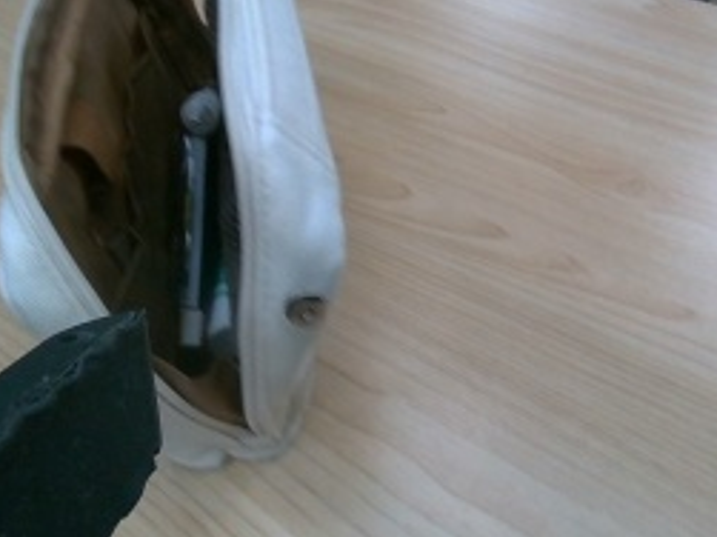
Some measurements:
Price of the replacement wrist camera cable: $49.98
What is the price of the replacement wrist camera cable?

The replacement wrist camera cable costs $49.98.

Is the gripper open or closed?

Can't tell; only one dark part shows

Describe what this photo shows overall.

An open, pale cloth pouch with a brown lining rests on a light wood-grain surface, with a few slim, pen-like items inside it. A dark, rough-edged piece that is probably part of the gripper pokes in at the lower left. The picture is somewhat blurry.

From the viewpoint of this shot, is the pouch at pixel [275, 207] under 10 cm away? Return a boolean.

False

